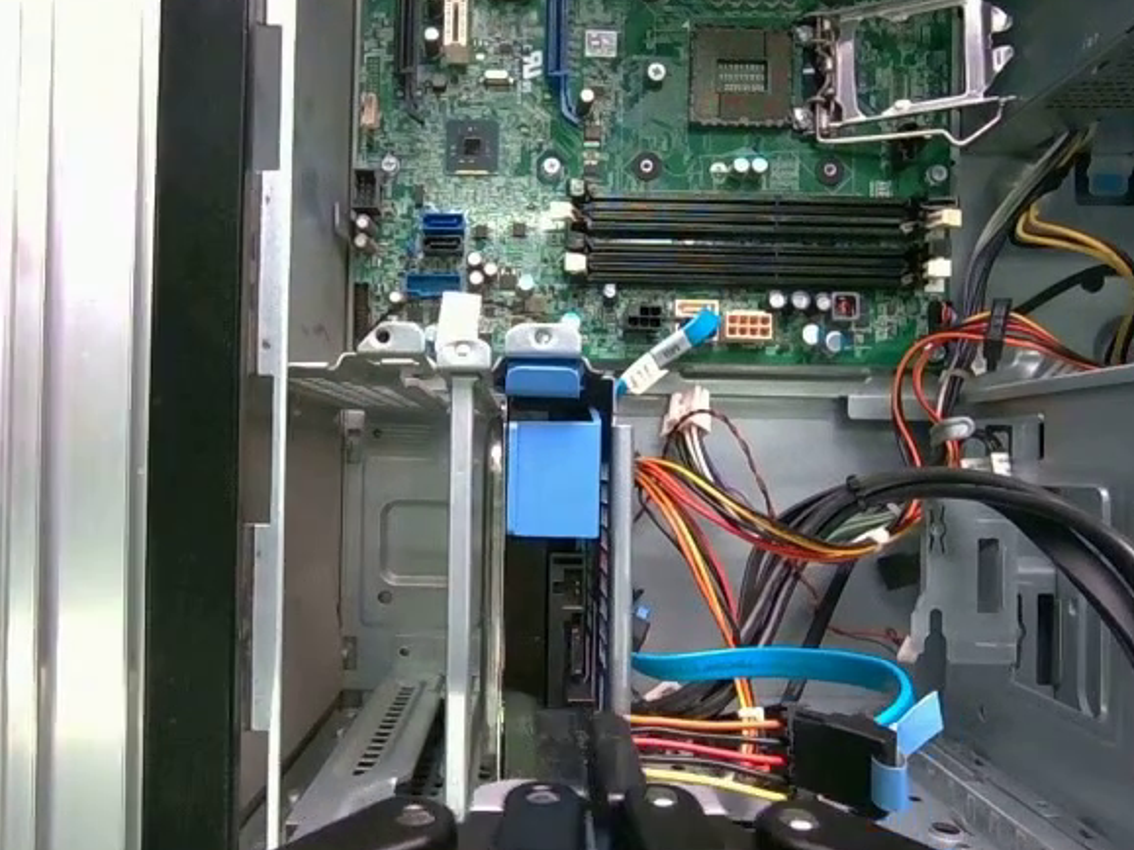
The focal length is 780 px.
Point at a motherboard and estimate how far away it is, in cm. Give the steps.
Location: (588, 151)
Edge pixels: (355, 169), (948, 169)
Apparent size = 948 - 355 = 593 px
Actual size ≈ 24.2 cm
Depth = focal length · actual size / apparent size = 780 · 24.2 / 593 = 31.8 cm
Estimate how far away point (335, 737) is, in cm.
26.0
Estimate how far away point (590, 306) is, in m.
0.316
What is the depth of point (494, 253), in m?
0.317
